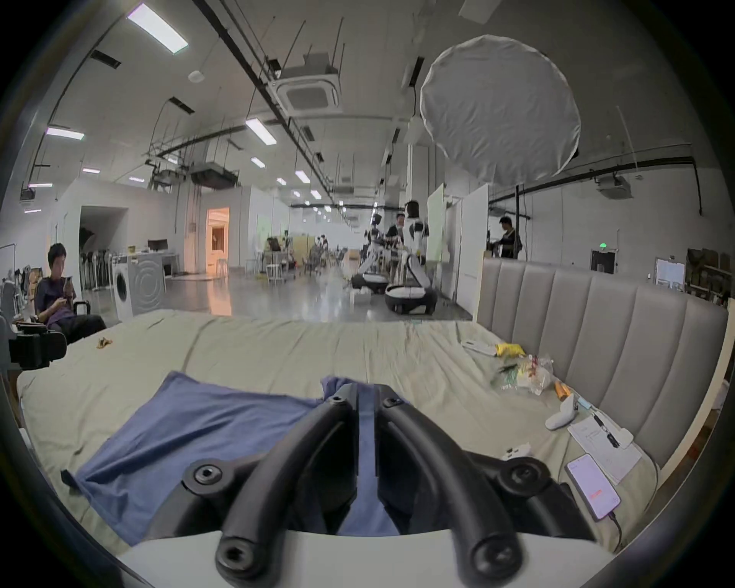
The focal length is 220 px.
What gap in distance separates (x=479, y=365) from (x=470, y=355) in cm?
7.9

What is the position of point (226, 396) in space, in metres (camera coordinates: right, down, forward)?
(-0.339, 0.247, 0.414)

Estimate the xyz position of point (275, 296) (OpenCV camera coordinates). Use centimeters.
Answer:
(-174.5, 3.3, 385.7)

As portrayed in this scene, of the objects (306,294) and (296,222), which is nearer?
(306,294)

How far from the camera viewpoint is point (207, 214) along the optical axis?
5880 millimetres

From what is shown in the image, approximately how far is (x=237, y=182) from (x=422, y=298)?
23.832ft

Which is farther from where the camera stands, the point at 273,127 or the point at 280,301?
the point at 273,127

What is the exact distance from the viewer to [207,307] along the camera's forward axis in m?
2.93

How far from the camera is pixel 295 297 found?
3.86 m

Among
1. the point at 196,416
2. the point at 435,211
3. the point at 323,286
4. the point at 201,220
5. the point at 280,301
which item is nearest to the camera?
the point at 196,416

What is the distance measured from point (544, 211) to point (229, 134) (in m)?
10.86

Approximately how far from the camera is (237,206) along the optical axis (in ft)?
19.70

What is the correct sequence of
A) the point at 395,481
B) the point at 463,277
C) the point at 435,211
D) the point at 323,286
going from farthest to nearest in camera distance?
the point at 323,286
the point at 435,211
the point at 463,277
the point at 395,481

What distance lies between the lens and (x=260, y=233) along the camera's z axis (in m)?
6.66

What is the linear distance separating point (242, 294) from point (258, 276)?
202.7 centimetres

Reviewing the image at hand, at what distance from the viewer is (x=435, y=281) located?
14.530 feet

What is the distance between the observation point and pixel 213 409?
0.36 metres

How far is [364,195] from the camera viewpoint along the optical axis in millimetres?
7564

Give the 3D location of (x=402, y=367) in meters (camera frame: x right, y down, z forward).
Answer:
(0.108, 0.227, 0.643)

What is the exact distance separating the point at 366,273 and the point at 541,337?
12.350 feet

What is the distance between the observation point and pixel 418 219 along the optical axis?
9.017ft

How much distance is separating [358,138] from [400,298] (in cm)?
616.6
